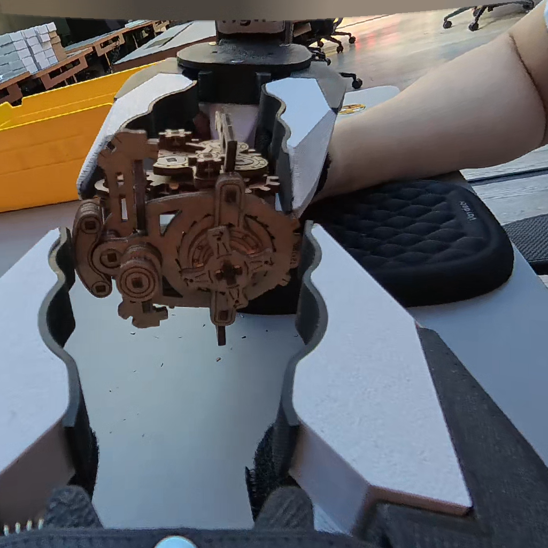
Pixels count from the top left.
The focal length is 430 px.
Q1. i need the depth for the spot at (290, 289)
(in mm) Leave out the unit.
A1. 261

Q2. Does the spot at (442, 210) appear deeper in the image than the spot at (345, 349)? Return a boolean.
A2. true

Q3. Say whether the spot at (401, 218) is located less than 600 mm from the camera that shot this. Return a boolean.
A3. true

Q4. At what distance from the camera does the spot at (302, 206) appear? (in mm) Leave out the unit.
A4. 145

